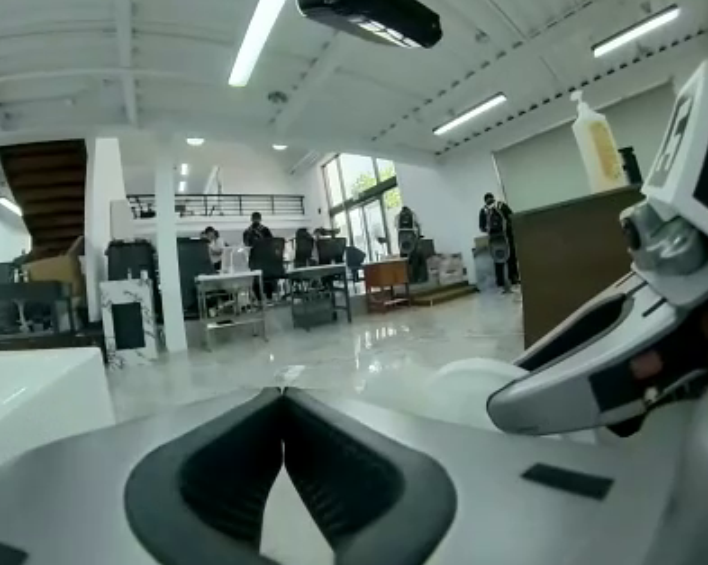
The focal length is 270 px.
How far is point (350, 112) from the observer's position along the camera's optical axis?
349.4 centimetres

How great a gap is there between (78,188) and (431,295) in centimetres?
573.0

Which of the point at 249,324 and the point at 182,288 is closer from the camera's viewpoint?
the point at 182,288

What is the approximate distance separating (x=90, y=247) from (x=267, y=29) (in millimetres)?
2903

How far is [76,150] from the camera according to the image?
6.848ft

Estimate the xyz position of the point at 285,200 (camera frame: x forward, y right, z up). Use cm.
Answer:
(581.4, -149.4, 185.4)

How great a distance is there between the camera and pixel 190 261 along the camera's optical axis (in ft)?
9.25

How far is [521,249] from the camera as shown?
0.85m

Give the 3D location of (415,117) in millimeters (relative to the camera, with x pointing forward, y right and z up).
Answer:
(3796, 1036, 2444)

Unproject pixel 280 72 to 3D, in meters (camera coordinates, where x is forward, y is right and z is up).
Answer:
(2.375, -0.682, 2.281)

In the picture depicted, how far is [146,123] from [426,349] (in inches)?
148.60

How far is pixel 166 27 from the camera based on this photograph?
132.8 cm

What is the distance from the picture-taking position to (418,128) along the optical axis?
4.24 m

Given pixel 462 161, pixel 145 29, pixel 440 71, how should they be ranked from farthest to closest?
pixel 462 161 > pixel 440 71 > pixel 145 29

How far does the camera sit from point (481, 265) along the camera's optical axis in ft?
16.14

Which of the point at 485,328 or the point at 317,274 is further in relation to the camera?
the point at 317,274

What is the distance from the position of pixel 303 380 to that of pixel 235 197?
15.683 ft

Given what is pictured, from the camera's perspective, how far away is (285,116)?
3017 millimetres

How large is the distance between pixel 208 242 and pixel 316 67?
2420 mm

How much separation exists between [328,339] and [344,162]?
4.66 m

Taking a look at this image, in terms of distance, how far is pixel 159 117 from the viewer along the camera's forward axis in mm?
2338

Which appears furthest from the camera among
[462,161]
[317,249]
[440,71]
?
[462,161]

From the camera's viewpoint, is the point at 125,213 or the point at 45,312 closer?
the point at 45,312
